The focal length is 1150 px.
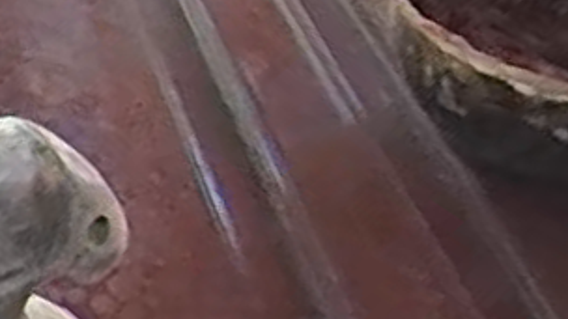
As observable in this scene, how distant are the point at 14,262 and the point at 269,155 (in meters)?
0.281

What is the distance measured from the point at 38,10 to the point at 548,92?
299 mm

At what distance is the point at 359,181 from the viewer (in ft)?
1.975

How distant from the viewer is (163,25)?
2.220ft

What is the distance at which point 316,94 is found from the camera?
647 millimetres

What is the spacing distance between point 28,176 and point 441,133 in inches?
12.62

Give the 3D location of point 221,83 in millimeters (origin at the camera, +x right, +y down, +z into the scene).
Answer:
(-35, -42, 633)

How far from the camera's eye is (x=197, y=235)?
0.532 m

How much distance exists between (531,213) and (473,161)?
39mm

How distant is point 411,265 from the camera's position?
0.541m

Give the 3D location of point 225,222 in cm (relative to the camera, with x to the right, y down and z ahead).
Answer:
(-2.8, 3.0, 54.8)

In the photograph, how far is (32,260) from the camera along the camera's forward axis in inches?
12.63

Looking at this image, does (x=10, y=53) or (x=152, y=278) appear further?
(x=10, y=53)

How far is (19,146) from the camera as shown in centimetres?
33.4

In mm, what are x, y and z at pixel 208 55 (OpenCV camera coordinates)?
(-43, -59, 650)

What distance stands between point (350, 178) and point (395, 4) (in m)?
0.091

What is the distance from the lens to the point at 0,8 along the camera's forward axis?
660mm

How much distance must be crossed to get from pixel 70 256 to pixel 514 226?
303mm

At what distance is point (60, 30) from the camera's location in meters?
0.640
